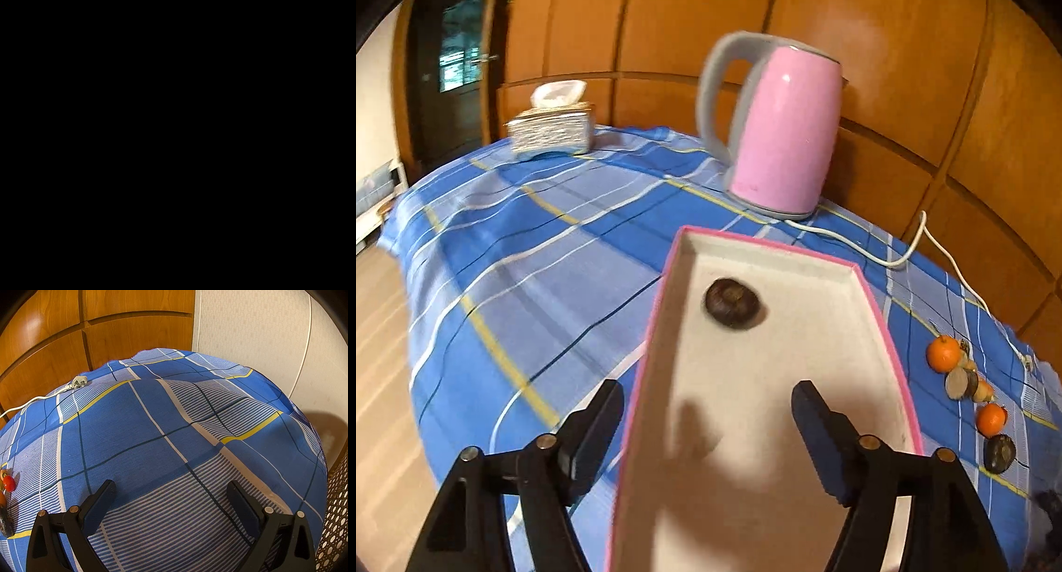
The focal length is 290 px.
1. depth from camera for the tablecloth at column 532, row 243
approx. 271 mm
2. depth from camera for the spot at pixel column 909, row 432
approx. 150 mm
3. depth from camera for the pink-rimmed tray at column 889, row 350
approx. 203 mm
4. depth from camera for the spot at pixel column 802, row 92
approx. 272 mm
